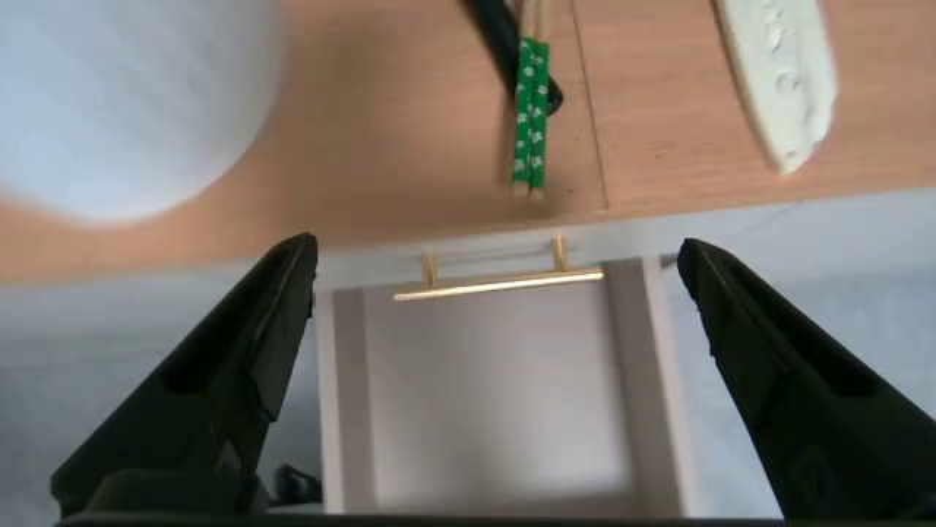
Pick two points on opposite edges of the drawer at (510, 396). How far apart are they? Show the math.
Actual size ≈ 35.8 cm
Endpoints: (322, 408), (679, 386)
Apparent size = √((679 − 322)² + (408 − 386)²) = 358 px
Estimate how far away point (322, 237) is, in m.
0.23
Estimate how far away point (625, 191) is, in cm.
23.6
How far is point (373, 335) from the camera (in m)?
0.61
